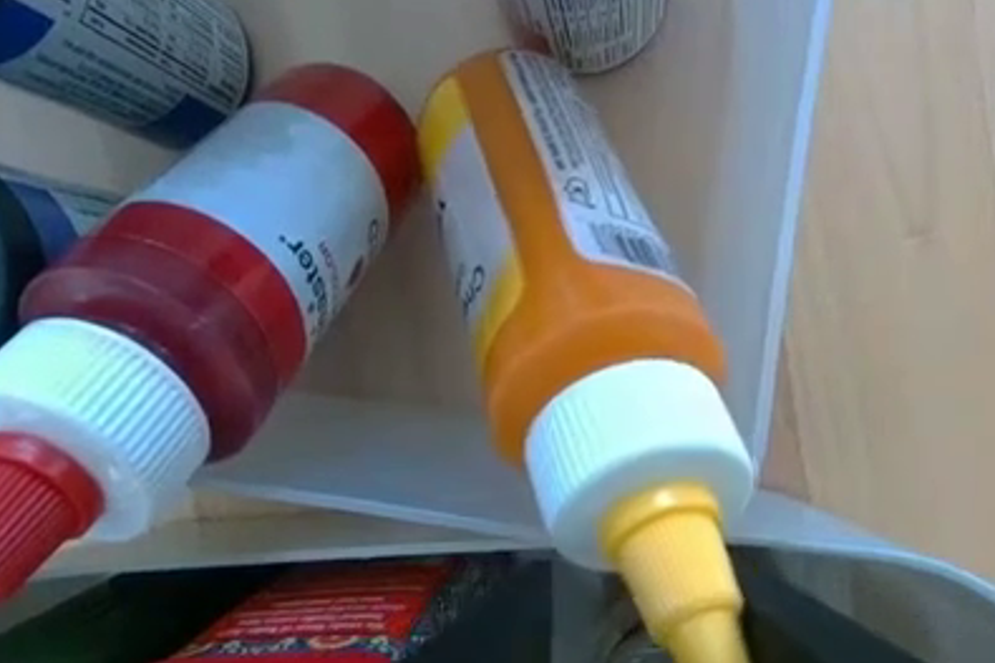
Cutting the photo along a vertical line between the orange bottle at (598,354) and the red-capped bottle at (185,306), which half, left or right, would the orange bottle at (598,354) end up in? right
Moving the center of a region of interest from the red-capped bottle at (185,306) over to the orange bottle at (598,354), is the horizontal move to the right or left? right
